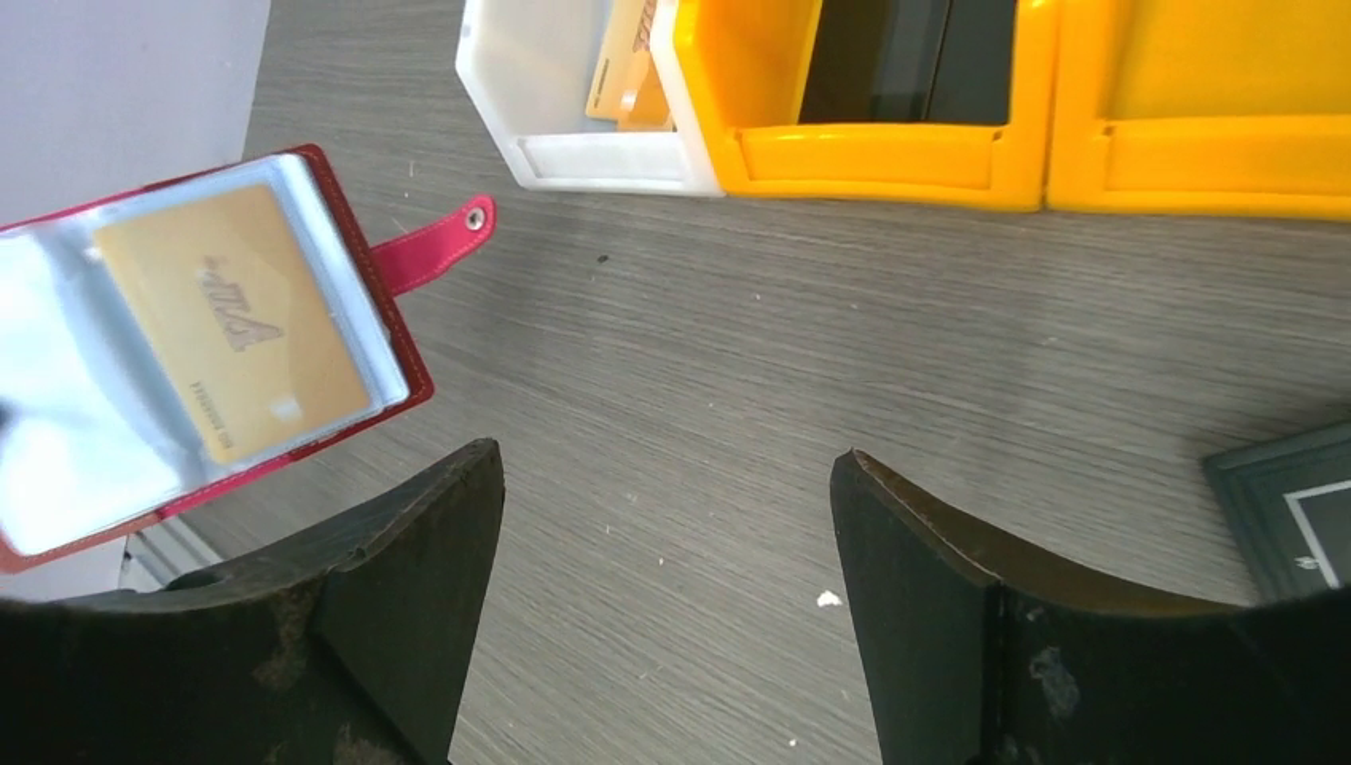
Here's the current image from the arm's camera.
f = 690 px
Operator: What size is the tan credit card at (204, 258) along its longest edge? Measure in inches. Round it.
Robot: Roughly 3 inches at its longest.
